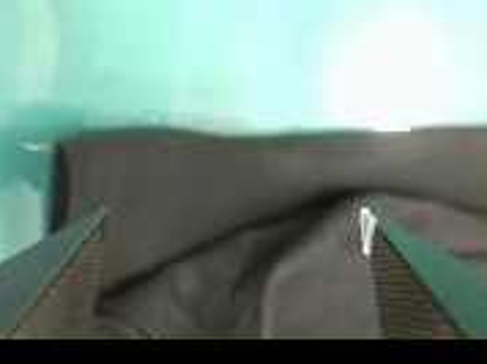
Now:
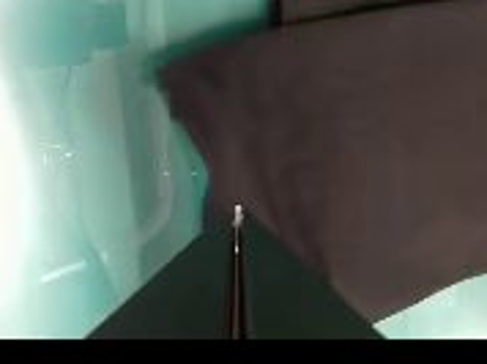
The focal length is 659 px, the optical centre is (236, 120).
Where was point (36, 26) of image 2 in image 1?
out of view
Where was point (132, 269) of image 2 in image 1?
out of view
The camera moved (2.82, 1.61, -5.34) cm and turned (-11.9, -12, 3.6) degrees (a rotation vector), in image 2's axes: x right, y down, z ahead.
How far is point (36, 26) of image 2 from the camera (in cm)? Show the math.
Match in image 1: out of view, so can't triangulate
Estimated depth ≈ 30.7 cm
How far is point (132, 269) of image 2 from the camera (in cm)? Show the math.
Match in image 1: out of view, so can't triangulate
Estimated depth ≈ 36.3 cm
